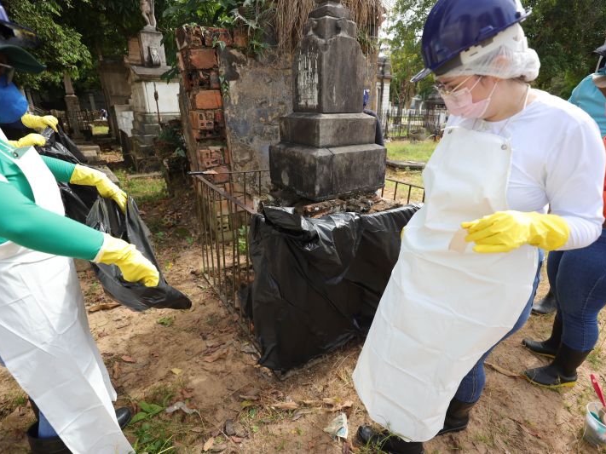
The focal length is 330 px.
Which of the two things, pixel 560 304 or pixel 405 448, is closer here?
pixel 405 448

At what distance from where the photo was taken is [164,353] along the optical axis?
2.62 metres

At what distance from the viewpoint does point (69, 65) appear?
9.20m

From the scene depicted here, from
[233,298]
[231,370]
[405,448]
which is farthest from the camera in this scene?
[233,298]

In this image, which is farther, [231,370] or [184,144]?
[184,144]

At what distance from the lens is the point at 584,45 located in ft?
46.9

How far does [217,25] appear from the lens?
3780mm

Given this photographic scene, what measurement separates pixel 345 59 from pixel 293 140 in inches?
33.2

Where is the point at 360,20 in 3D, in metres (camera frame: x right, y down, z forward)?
(0.69, -2.47, 3.88)

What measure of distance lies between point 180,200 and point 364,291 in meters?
4.08

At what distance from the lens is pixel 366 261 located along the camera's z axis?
228cm

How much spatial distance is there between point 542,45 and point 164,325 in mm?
19313

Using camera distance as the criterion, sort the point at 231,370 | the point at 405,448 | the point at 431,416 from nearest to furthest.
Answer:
the point at 431,416
the point at 405,448
the point at 231,370

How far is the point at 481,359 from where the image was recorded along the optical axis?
1583 millimetres

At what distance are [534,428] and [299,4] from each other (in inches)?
168

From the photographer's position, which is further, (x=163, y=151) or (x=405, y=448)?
(x=163, y=151)

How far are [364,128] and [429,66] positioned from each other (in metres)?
1.94

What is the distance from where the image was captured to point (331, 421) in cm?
204

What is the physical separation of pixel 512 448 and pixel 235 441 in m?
1.63

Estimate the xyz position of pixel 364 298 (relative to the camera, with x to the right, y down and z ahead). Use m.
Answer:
(0.47, 0.54, 2.46)

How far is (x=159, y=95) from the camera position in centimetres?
784

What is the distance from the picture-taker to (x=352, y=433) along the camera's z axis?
197 centimetres

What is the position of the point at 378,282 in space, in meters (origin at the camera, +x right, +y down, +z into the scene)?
(0.56, 0.41, 2.40)
